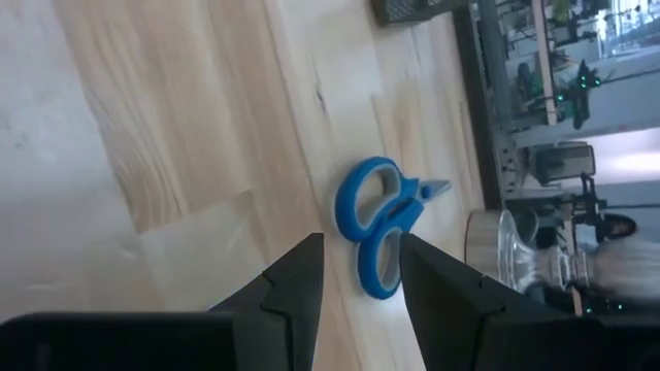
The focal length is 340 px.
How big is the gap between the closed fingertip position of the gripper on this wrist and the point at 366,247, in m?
0.060

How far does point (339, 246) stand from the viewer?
16.1 centimetres

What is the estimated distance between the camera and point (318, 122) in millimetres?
157

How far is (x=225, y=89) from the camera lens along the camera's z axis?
116 mm

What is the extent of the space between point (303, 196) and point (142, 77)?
74 mm

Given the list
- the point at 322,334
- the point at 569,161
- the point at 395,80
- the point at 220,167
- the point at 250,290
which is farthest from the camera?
the point at 569,161

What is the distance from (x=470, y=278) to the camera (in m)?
0.073

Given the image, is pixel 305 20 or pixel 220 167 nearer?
pixel 220 167

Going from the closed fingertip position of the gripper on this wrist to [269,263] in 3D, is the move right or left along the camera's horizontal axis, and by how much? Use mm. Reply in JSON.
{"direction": "left", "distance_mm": 33}

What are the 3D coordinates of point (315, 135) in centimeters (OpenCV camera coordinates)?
(-0.7, -2.4, 15.4)

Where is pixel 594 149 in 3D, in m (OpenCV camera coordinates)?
(2.146, -0.307, 2.692)

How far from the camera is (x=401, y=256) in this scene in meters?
0.104

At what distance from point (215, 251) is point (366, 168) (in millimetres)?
88

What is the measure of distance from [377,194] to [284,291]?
136mm

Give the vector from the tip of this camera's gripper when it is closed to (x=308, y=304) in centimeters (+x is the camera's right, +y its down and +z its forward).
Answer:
(-1.6, 0.8, -3.3)

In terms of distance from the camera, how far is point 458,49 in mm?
388

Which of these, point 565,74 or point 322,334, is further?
point 565,74

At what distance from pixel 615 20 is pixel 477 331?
10.896ft

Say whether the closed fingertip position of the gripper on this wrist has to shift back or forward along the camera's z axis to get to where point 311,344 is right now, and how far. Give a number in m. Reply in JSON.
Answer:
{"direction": "back", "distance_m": 0.024}

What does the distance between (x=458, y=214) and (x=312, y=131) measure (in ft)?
0.748

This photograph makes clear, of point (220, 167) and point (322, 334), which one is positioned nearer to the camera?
point (220, 167)

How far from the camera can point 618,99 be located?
8.288 ft

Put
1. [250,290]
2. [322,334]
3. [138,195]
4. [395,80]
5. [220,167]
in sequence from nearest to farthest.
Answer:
[250,290], [138,195], [220,167], [322,334], [395,80]

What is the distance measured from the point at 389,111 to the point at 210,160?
0.144 m

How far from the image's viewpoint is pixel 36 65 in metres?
0.074

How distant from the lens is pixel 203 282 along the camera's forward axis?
10.2cm

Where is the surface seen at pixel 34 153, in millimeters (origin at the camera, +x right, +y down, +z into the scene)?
(-65, -8, 72)
